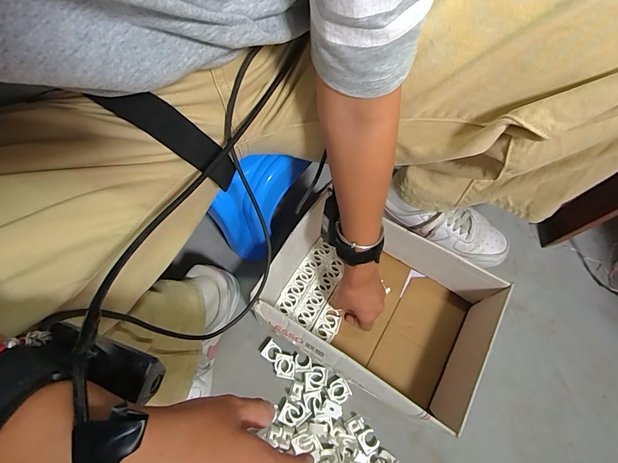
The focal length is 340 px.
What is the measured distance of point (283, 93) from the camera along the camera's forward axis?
34.0 cm

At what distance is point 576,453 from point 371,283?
39.0 centimetres

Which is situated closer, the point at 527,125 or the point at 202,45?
the point at 202,45

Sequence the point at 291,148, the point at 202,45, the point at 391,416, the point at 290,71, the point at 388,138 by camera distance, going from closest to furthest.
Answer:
the point at 202,45 → the point at 388,138 → the point at 290,71 → the point at 291,148 → the point at 391,416

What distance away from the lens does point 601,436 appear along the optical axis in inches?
19.91

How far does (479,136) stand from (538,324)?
16.98 inches

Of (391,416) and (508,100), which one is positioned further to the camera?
(391,416)

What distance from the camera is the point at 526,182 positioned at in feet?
1.280

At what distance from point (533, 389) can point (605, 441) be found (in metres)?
0.110

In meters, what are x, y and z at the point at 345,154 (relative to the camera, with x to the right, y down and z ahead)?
(0.033, -0.070, 0.312)

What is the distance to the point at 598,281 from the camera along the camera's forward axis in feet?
1.950

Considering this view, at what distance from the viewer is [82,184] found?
0.266m

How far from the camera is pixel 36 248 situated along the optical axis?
0.235 metres

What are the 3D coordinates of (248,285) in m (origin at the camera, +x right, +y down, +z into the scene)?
(-0.104, 0.093, 0.586)

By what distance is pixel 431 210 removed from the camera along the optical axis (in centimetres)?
50.6

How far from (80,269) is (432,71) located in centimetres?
32.0

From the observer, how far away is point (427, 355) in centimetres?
53.8

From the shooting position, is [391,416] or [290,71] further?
[391,416]

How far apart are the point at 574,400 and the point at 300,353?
425 mm

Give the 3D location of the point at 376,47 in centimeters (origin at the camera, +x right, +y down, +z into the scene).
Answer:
(4.3, -11.7, 21.8)

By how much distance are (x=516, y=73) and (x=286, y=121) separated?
0.677 ft

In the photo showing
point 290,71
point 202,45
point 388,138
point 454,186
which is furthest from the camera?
point 454,186

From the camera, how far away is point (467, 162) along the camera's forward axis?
0.395m
